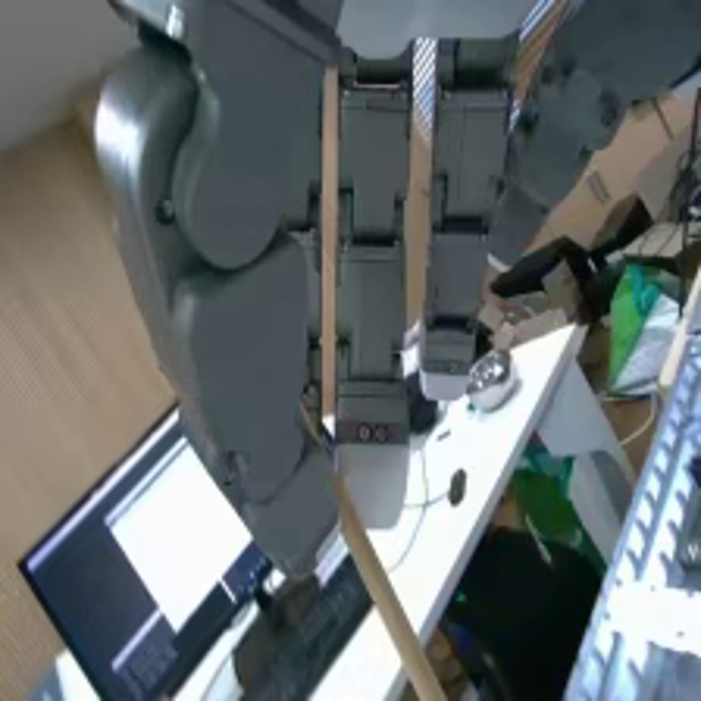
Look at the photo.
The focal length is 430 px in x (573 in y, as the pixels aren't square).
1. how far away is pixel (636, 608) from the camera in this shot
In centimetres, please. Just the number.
32.0
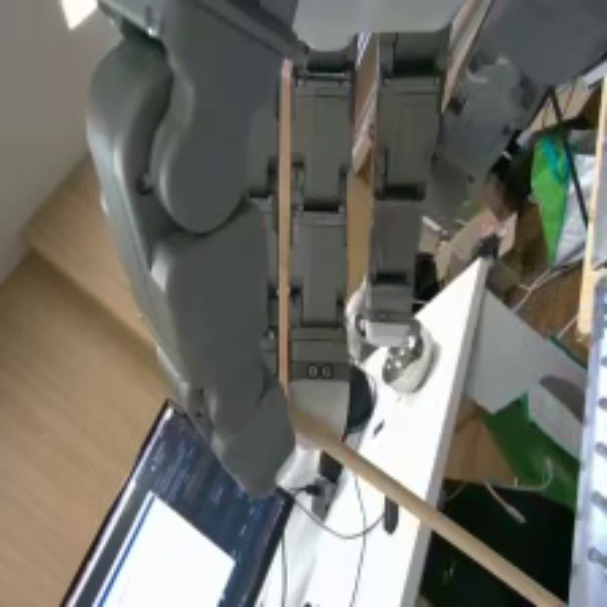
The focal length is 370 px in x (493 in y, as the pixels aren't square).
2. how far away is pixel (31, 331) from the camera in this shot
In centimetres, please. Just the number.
228.4
